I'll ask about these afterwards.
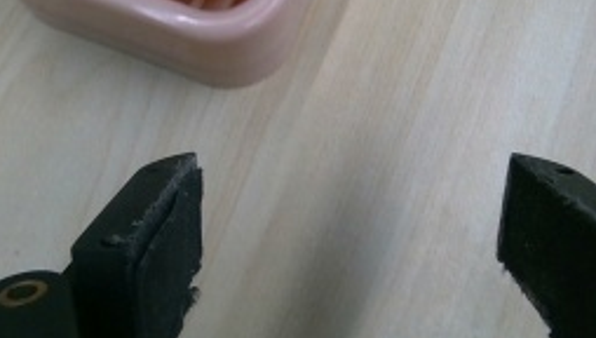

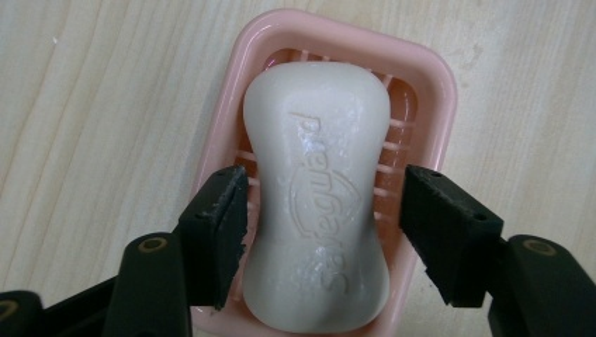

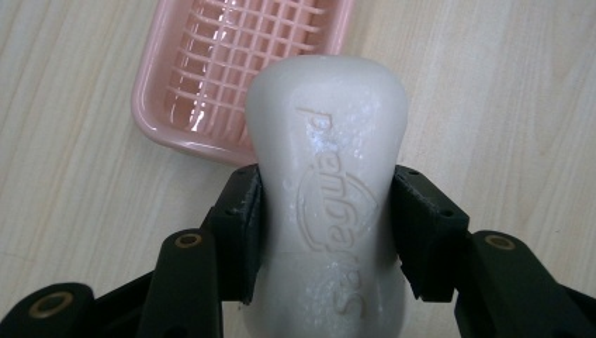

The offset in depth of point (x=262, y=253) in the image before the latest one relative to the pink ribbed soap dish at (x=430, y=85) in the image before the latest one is -1.1 inches.
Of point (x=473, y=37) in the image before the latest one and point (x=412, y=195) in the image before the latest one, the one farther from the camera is point (x=473, y=37) in the image before the latest one.
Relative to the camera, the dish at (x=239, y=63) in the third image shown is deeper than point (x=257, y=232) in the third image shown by 2.9 inches.
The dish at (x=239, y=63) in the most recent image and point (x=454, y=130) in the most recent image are 4.8 inches apart.
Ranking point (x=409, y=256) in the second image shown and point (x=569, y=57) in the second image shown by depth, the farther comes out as point (x=569, y=57) in the second image shown.
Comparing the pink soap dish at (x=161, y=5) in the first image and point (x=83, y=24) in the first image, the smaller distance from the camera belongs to the pink soap dish at (x=161, y=5) in the first image.
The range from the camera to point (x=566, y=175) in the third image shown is 6.7 inches.
